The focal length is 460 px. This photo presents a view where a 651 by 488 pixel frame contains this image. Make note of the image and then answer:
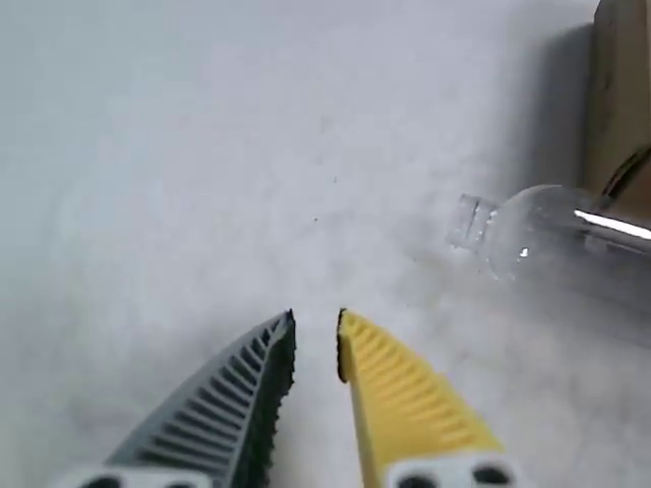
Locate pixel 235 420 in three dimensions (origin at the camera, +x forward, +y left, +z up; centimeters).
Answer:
(9.0, 1.8, -3.4)

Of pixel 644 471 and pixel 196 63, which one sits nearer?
pixel 644 471

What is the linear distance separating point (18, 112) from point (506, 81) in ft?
0.800

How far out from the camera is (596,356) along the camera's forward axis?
156mm

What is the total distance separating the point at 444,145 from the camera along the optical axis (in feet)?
0.695

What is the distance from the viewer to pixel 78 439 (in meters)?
0.143

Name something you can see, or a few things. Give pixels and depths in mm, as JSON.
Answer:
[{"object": "box", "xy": [623, 92], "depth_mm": 177}]

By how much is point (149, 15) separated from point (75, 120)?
88mm

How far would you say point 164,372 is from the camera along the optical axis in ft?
0.505

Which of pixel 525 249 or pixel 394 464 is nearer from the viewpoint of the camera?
pixel 394 464

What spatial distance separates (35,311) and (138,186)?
2.55 inches

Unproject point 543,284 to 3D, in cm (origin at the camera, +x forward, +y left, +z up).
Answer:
(17.2, -8.2, -1.5)

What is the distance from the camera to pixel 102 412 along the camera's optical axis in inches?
5.80

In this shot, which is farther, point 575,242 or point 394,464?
point 575,242

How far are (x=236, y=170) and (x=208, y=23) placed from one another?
114 mm

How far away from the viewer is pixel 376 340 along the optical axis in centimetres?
11.5

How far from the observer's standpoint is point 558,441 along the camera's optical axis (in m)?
0.140

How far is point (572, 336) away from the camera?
161mm
